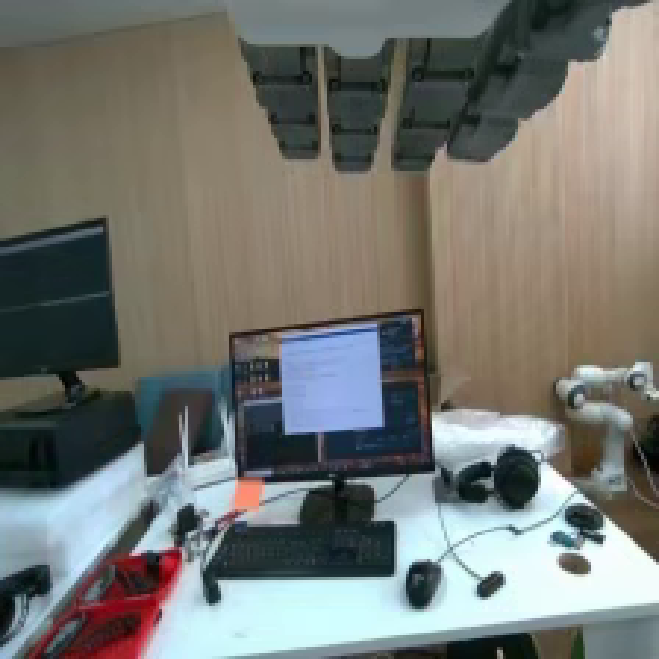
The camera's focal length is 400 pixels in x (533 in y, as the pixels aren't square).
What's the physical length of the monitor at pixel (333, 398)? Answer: I'd say 53.0 cm.
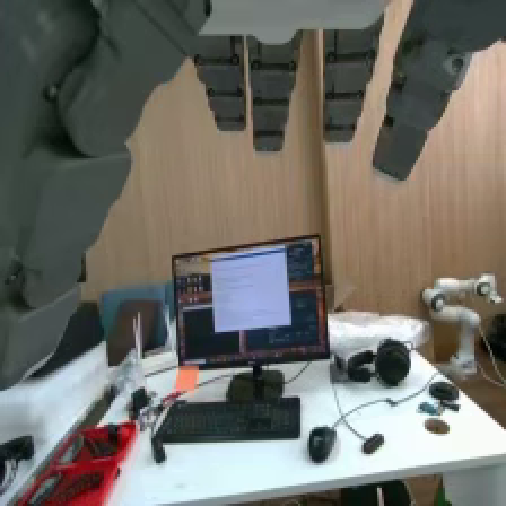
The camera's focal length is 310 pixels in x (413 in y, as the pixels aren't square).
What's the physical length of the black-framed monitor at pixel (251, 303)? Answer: I'd say 53.0 cm.
